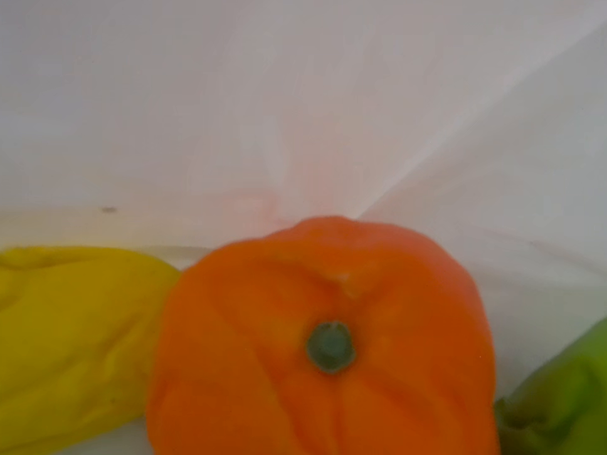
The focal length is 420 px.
The point at [379, 366] is how far from the camera (m)? Roughly is fine. Just the number.
0.07
Between the point at [160, 372] and the point at [496, 27], which is nearer the lens?
point at [160, 372]
What's the range from the camera to the orange fruit @ [328, 415] (m)? Roughly is fine. Just the number.
0.07
Taking depth into account, what's the distance between the point at [496, 27] and the point at [160, 372] (m)? Roughly is fine. Just the number.
0.22
Work out how far the point at [370, 170] is from the camera's viewpoint. Measure in m. Roughly is fine. Just the number.
0.17
Judge whether the point at [263, 444] lies more than 0.1 m away from the camera. (yes/no)
No
